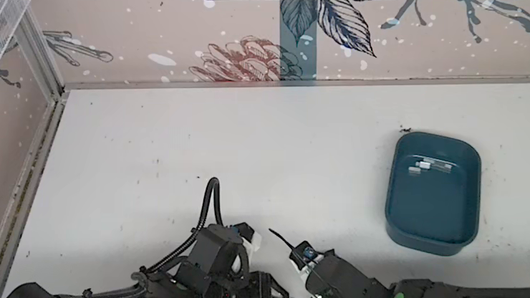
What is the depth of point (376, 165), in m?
1.084
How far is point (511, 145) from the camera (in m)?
1.115
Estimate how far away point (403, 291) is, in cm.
64.6
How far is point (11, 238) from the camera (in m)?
1.030
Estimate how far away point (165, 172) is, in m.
1.081
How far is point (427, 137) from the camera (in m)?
1.056
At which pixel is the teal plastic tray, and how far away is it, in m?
(433, 185), 1.048 m
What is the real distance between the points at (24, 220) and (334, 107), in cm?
69.2
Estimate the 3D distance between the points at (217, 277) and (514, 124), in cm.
77.4
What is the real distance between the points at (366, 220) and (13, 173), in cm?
76.3
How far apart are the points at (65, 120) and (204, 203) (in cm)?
58.3
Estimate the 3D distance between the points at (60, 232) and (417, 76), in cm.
87.3
